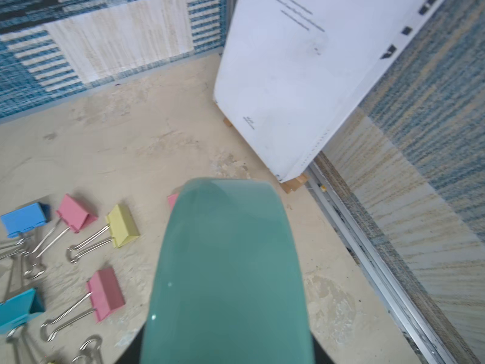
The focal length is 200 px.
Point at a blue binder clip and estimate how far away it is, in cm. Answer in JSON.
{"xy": [13, 312], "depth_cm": 24.8}
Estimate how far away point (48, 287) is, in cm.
27.9
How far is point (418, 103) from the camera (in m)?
0.214
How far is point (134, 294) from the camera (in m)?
0.277
